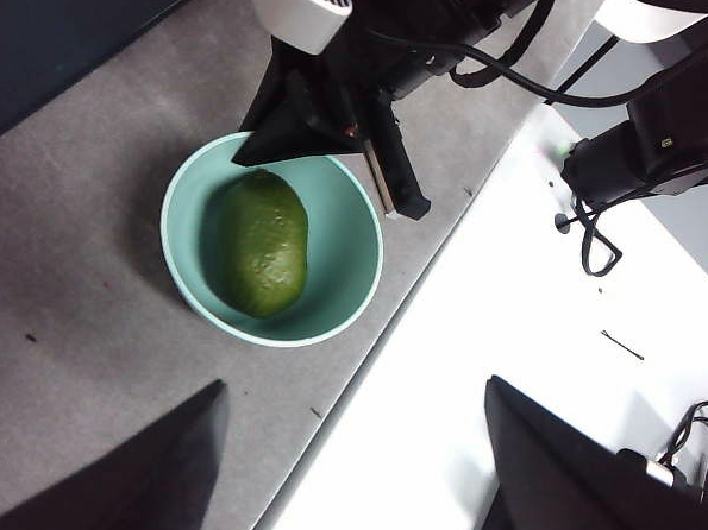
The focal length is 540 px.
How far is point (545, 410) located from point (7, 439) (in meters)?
0.257

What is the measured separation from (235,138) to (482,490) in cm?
28.4

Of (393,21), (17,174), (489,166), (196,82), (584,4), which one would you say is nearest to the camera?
(393,21)

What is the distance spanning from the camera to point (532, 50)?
0.527m

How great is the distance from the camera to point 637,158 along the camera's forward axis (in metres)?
0.416

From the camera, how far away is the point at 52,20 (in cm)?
31.3

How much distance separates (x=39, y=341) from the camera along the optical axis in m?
0.272

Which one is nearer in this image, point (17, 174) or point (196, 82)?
point (17, 174)

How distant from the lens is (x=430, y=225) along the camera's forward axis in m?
0.411

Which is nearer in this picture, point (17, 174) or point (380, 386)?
point (17, 174)

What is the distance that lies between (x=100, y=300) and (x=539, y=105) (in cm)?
41.6

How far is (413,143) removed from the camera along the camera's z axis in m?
0.425

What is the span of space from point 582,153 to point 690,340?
0.225 metres

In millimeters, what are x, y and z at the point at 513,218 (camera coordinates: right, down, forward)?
(135, -40, 456)

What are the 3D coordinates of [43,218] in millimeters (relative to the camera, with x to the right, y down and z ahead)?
(-163, -25, 287)

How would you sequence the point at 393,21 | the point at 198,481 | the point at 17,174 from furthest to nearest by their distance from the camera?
1. the point at 17,174
2. the point at 393,21
3. the point at 198,481

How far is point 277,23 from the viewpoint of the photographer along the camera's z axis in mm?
204

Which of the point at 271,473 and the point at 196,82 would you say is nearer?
the point at 271,473

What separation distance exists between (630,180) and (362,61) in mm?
275

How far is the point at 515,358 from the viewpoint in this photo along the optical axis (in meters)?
0.419

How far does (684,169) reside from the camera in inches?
15.05

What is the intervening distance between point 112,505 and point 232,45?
34.9 cm

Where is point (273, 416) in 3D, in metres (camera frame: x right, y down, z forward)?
(-0.047, 0.089, 0.318)
